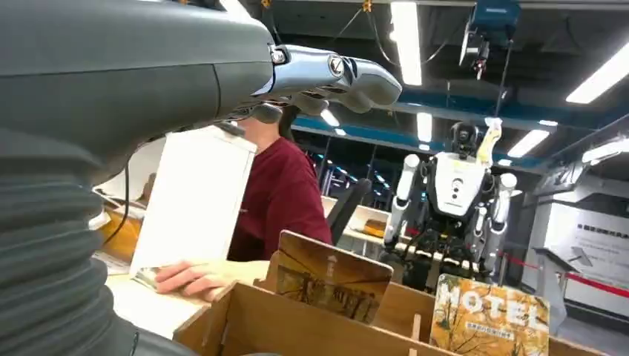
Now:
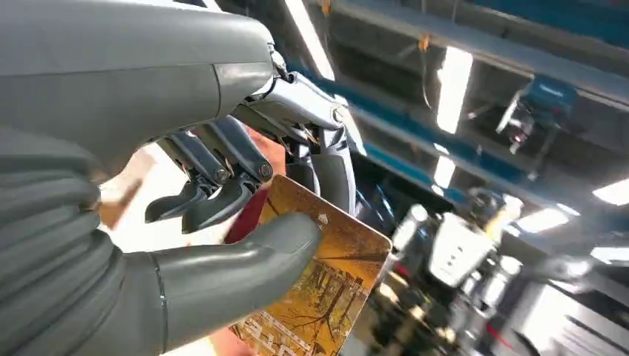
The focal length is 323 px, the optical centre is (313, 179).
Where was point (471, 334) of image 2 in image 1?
[494, 255]
